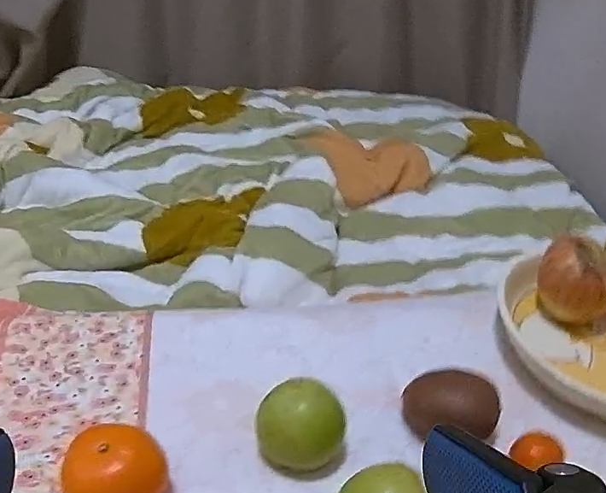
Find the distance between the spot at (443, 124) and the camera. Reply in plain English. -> Measured from the camera, the spot at (443, 124) is 126.8 cm away.
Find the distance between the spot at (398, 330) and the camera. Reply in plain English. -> Measured from the camera, the spot at (398, 330) is 47.8 cm away.
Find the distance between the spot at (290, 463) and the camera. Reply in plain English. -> Measured from the camera, the spot at (290, 463) is 34.8 cm away.
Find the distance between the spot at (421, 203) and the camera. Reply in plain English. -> Measured from the camera, the spot at (421, 203) is 104.5 cm away.
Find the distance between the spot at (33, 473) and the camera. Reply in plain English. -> Measured from the camera, the spot at (33, 473) is 33.6 cm away.
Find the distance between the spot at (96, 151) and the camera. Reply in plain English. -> Measured from the camera, the spot at (96, 151) is 112.0 cm away.
